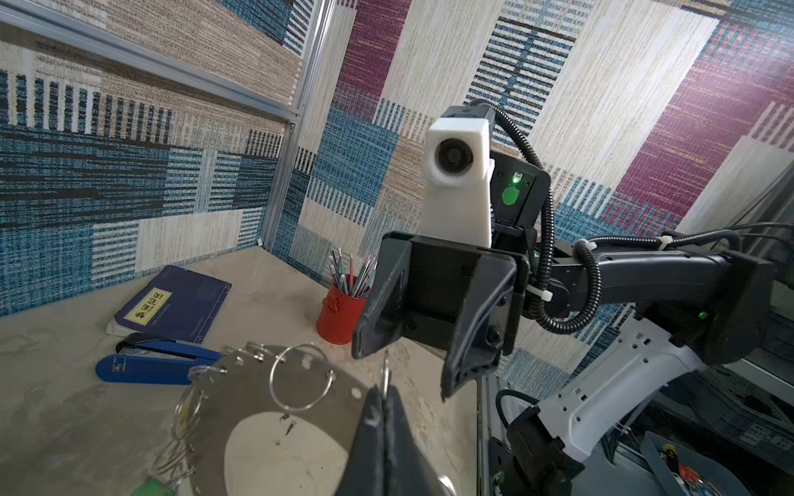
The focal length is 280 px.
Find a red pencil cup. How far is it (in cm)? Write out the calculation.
Location: (343, 308)
Edges: (329, 342), (346, 294)
Size in pixels = √((346 - 329)² + (342 - 294)²) = 51 px
Actual size ≈ 11.3 cm
Distance from the camera = focal length × actual size / size in pixels = 280 × 11.3 / 51 = 62.0 cm
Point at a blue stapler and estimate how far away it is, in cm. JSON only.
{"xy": [142, 362], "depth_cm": 38.3}
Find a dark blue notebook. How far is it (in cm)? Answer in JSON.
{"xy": [175, 307], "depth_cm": 50.8}
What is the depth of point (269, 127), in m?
0.738
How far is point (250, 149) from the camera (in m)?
0.713
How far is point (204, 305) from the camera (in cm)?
54.3
